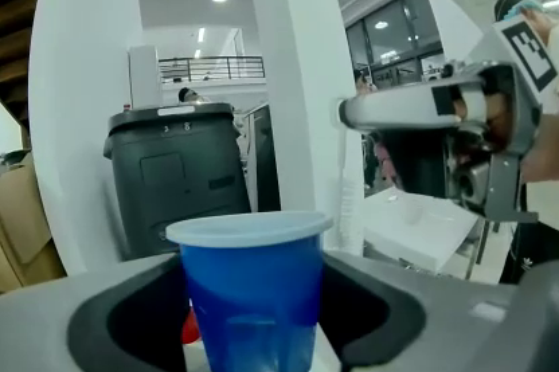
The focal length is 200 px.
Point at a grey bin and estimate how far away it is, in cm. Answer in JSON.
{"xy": [176, 157], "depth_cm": 70.2}
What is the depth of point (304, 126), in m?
0.544
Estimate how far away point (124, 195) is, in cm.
66.2
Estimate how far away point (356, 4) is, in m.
3.979
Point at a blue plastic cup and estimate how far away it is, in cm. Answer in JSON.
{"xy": [254, 269], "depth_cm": 6.2}
